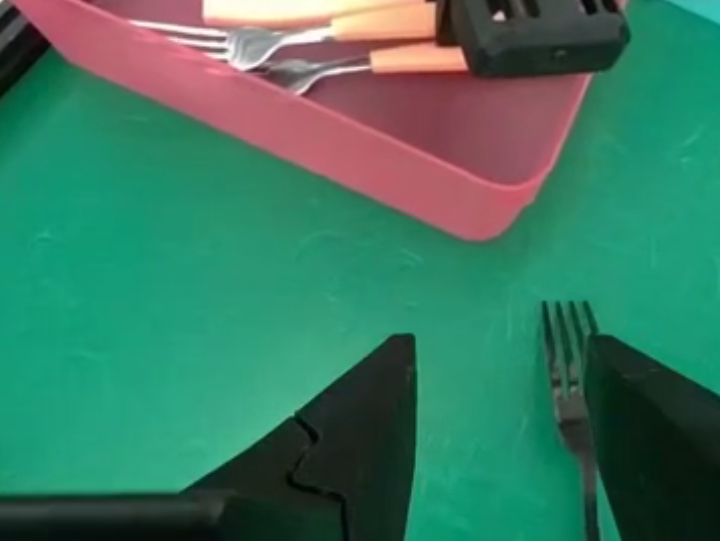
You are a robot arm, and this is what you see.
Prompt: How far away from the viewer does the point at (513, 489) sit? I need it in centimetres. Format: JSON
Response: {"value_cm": 25.1}

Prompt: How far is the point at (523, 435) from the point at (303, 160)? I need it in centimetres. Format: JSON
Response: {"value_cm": 15.1}

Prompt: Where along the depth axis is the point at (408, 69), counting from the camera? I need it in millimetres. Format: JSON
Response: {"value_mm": 319}

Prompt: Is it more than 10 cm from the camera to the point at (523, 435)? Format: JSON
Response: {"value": true}

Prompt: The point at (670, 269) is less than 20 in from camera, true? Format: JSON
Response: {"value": true}

